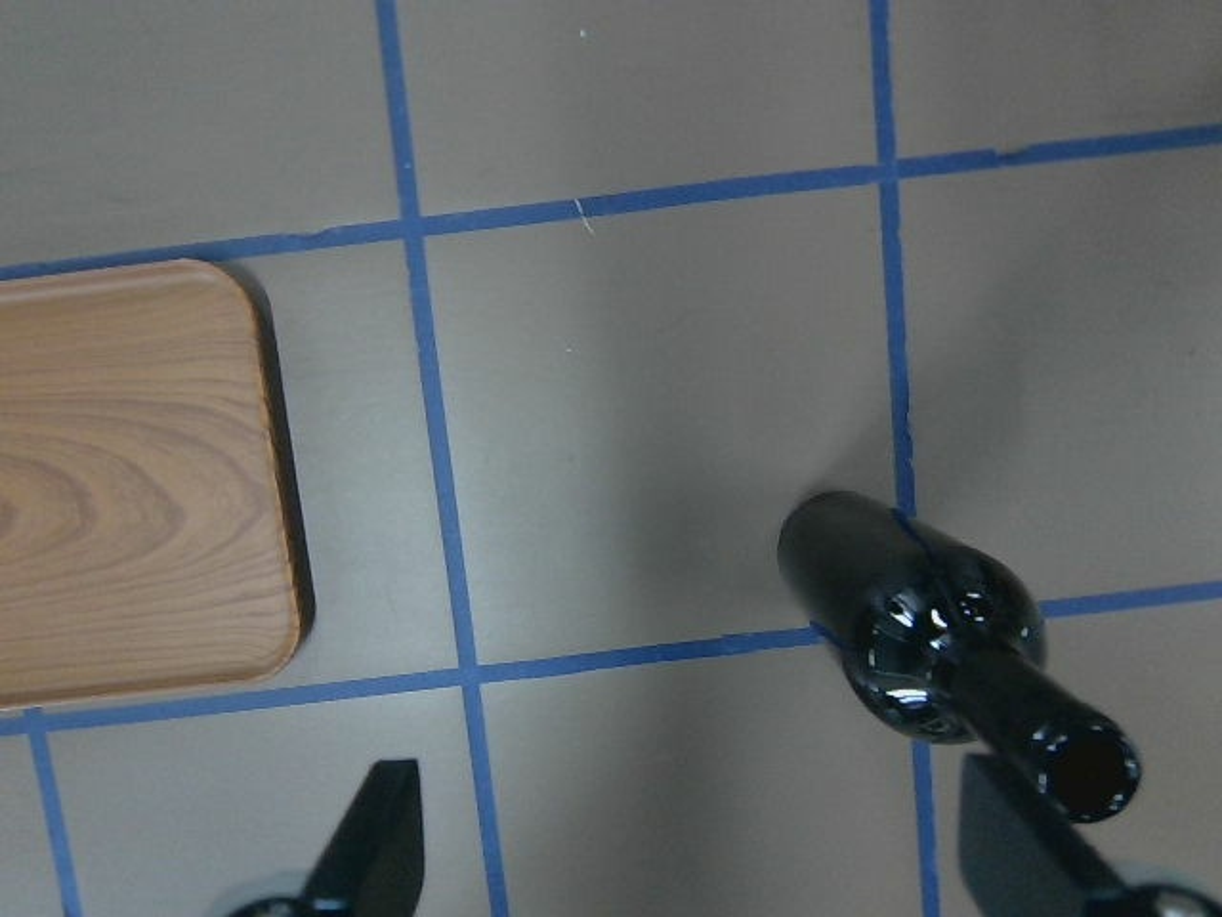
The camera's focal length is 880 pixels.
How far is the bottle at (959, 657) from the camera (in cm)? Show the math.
True size: about 6.9 cm
Endpoints: (918, 738), (1005, 569)
Size in pixels = sqrt((1005 - 918)^2 + (738 - 569)^2) = 190 px
Distance from the camera = focal length * true size / size in pixels = 880 * 6.9 / 190 = 32.0 cm
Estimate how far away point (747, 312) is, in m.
0.457
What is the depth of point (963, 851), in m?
0.146
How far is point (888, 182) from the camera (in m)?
0.448
